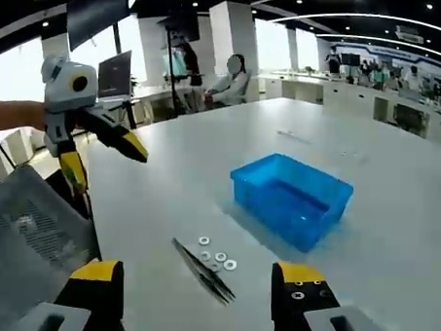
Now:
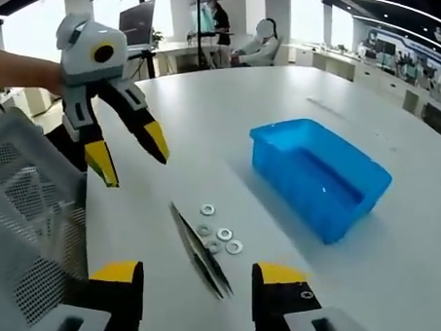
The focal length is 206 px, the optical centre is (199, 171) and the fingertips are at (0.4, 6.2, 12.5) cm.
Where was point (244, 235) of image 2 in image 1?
[236, 255]
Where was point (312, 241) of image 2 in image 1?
[292, 252]
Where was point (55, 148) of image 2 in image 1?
[63, 199]
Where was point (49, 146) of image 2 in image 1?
[58, 198]
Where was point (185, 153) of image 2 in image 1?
[175, 196]
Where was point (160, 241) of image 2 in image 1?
[169, 269]
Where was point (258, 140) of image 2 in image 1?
[237, 180]
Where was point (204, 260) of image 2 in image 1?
[209, 278]
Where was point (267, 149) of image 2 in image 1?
[245, 186]
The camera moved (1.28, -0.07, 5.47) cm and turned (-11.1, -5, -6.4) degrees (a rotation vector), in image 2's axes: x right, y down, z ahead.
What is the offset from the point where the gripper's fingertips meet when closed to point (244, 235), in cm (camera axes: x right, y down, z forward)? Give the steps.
Match in image 1: (236, 255)
Lens distortion: too large to triangulate
Depth by eye ≈ 19.6 cm
Right of the camera ≈ 4.5 cm
Down from the camera ≈ 6.4 cm
From the fingertips = (right, down, depth) - fingertips = (4.5, 6.4, 19.6) - (0.4, 6.2, 12.5) = (4.1, 0.2, 7.1) cm
If I closed now, would that point be between the fingertips? no
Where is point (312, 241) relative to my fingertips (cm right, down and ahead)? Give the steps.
Match in image 1: (292, 252)
Lens distortion: too large to triangulate
Depth by eye ≈ 18.0 cm
Right of the camera ≈ 11.7 cm
Down from the camera ≈ 7.2 cm
From the fingertips = (right, down, depth) - fingertips = (11.7, 7.2, 18.0) - (0.4, 6.2, 12.5) = (11.3, 1.0, 5.5) cm
If I closed now, would that point be between the fingertips? no
